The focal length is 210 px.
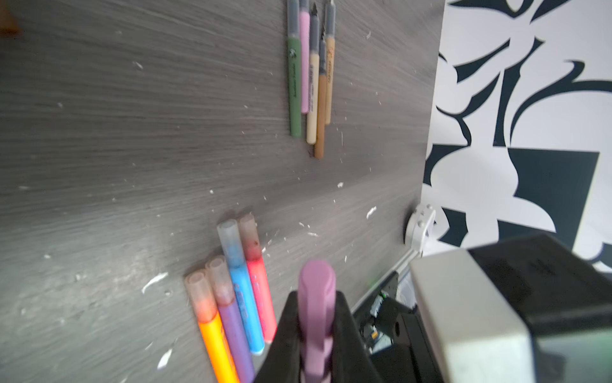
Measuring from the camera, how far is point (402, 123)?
415 millimetres

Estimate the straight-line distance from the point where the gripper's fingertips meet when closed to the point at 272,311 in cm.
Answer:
14.5

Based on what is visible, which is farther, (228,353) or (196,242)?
(228,353)

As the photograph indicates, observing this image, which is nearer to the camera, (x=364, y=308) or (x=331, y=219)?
(x=331, y=219)

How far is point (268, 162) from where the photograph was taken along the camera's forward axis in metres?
0.200

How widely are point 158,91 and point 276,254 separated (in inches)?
6.52

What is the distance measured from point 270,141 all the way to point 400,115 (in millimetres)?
300

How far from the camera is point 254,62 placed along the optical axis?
17.5cm

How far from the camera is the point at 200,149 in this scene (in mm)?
155

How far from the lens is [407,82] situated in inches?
15.98

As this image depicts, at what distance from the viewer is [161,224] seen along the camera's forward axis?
0.471 ft

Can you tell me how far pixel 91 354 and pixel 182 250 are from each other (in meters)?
0.068

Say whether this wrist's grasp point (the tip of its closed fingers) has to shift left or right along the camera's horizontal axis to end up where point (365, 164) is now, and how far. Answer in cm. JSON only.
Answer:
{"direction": "right", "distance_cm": 8.1}

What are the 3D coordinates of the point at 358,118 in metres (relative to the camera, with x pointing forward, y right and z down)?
(0.301, 0.063, -0.084)

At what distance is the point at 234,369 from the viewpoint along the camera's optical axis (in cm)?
19.1

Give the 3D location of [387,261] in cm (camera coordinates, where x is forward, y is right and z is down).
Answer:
(46.0, 15.8, 15.7)

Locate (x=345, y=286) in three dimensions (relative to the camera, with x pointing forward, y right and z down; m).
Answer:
(0.341, 0.050, 0.155)

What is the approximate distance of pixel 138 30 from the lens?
0.121 meters

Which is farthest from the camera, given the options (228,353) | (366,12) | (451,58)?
(451,58)

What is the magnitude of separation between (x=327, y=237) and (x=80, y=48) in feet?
0.850

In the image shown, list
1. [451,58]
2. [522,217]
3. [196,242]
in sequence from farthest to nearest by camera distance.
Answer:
[451,58], [522,217], [196,242]

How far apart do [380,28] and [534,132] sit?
1.425 ft

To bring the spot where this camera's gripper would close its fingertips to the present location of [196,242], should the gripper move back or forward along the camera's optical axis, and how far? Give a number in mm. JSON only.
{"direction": "forward", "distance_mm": 69}

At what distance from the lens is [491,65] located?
1.652 feet

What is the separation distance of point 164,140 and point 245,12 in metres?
0.109

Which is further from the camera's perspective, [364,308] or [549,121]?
[549,121]

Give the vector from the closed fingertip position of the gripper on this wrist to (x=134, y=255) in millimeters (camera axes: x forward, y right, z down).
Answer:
(41, -113, -8)
